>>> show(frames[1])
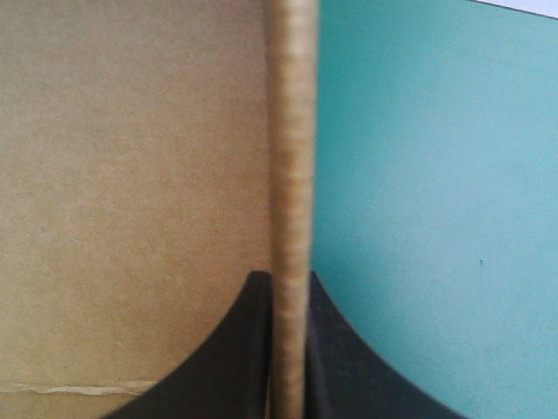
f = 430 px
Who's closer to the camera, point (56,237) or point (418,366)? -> point (56,237)
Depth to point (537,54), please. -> 353mm
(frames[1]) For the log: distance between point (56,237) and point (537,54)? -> 372mm
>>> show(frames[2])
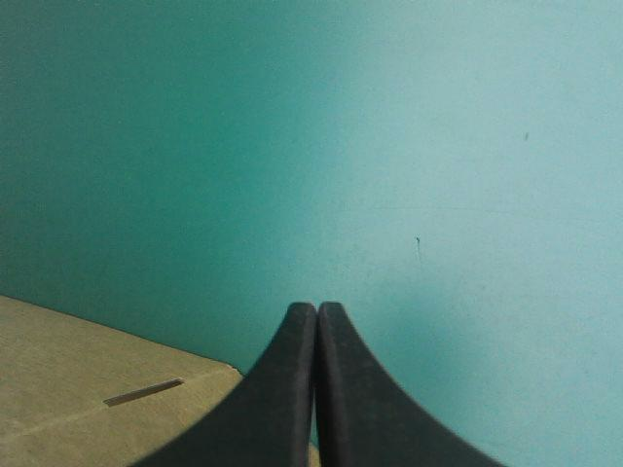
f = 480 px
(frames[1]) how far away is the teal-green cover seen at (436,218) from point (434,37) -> 165mm
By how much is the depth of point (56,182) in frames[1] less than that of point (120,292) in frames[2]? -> 131mm
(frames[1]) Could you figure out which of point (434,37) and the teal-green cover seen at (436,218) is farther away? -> point (434,37)
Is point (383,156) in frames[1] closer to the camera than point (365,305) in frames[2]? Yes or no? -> no
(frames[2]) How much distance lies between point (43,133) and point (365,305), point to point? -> 266mm
